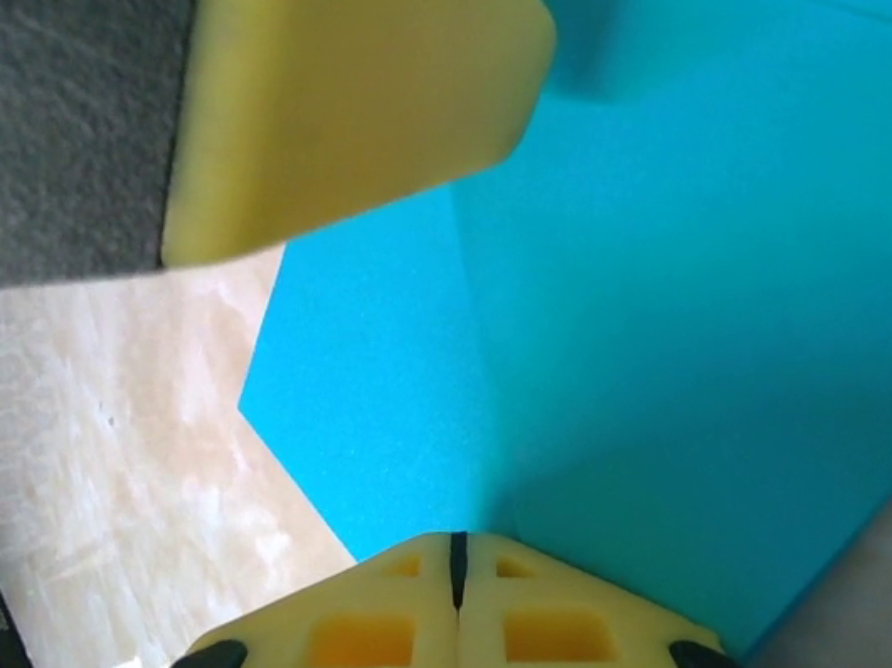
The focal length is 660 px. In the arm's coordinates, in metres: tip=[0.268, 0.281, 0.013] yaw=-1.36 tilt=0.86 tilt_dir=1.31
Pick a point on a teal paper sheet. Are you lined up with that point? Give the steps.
Teal paper sheet: at (657, 350)
Spot straight below the gripper: (480, 562)
Gap right in the picture ≈ 0.027 m
Gap up in the picture ≈ 0.033 m
Picture right, in the arm's axes = (cos(yaw), sin(yaw)) = (cos(-1.36), sin(-1.36)) = (0.209, -0.978)
Picture up, in the arm's axes = (-sin(yaw), cos(yaw)) = (0.978, 0.209)
Move = gap right × picture right + gap up × picture up = 0.027 × (0.209, -0.978) + 0.033 × (0.978, 0.209) = (0.038, -0.020) m
Target = tip + move = (0.268, 0.281) + (0.038, -0.020) = (0.306, 0.261) m
Distance to move = √(0.038² + (-0.020)²) = 0.043 m
Lined up (within 0.02 m)? 0.043 ≥ 0.02, so no
